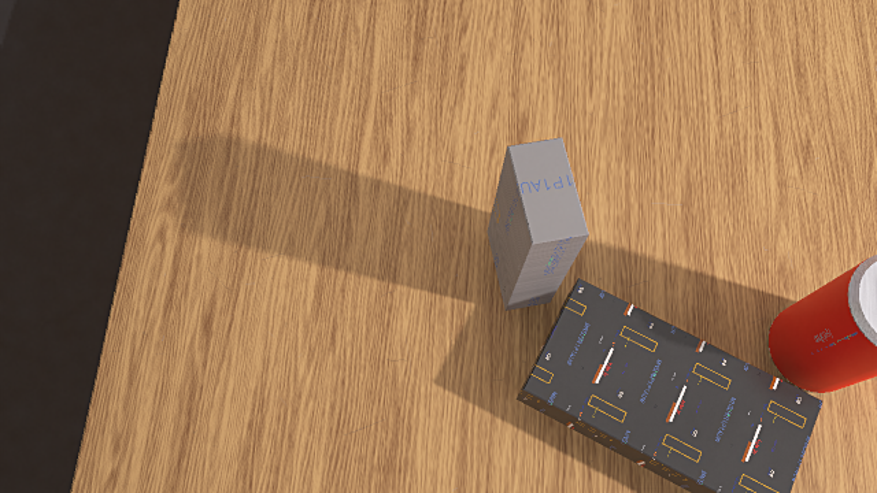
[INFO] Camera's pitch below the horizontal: 70°
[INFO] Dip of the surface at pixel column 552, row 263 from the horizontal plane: 90°
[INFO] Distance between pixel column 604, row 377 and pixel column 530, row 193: 0.147m
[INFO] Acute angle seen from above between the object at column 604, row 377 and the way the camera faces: 66°
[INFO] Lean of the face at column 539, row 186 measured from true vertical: 90°
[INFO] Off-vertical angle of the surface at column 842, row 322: 0°
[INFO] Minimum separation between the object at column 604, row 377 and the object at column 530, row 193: 0.009m
